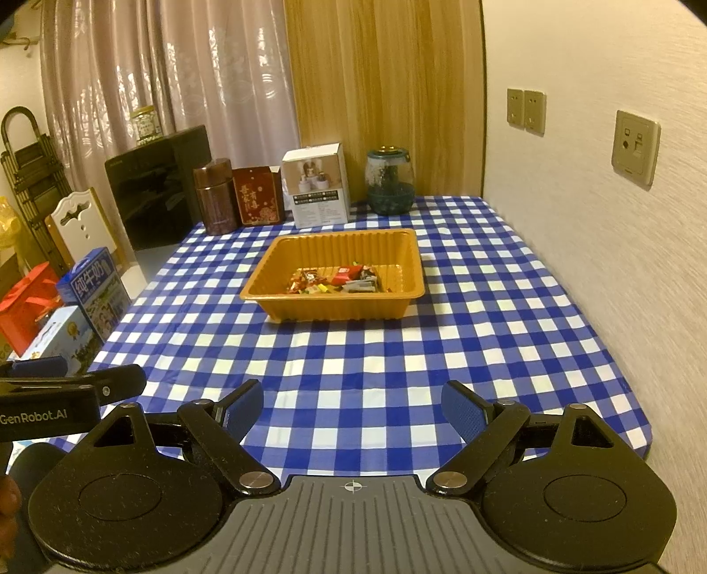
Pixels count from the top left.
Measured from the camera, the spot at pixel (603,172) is 35.4 cm away.
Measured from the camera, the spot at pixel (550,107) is 44.8 cm away.
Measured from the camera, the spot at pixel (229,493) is 5.6 cm away.
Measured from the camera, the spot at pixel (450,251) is 65.5 cm away.
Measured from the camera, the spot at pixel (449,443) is 32.5 cm away.
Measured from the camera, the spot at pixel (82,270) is 79.1 cm away.
